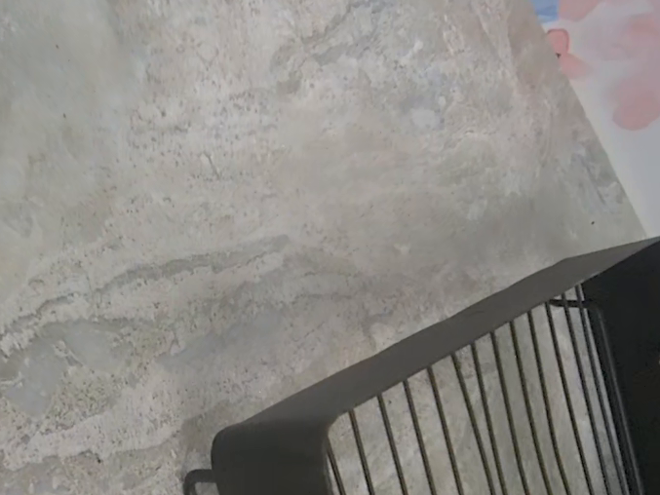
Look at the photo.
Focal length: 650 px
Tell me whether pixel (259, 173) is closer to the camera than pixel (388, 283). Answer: Yes
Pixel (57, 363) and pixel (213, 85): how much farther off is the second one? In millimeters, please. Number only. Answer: 76
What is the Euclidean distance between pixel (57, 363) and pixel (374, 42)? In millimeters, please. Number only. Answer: 226
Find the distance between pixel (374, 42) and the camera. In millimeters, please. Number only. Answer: 353
